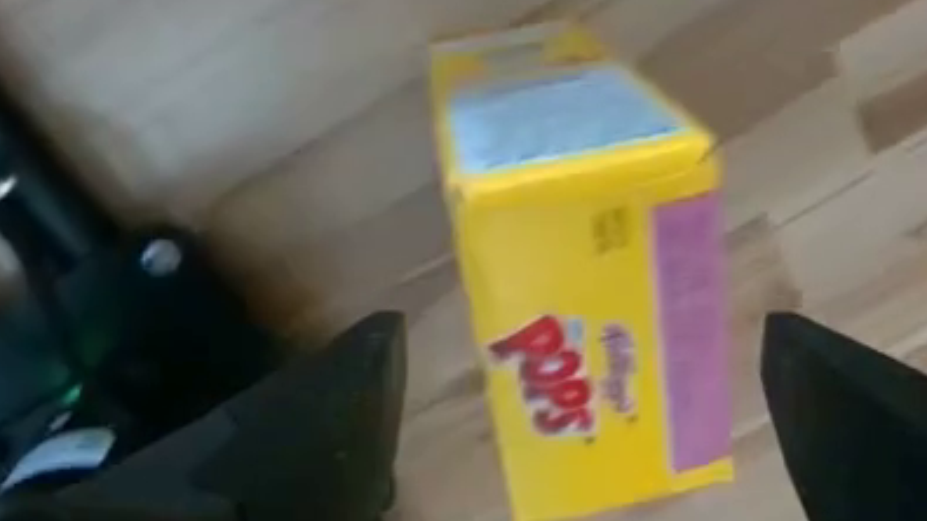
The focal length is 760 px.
**Question:** Work out how far the gripper fingertips are from the yellow box at <580, 165>. (in centimeters) A rough figure will do. Tell me briefly.
**Answer:** approx 3 cm

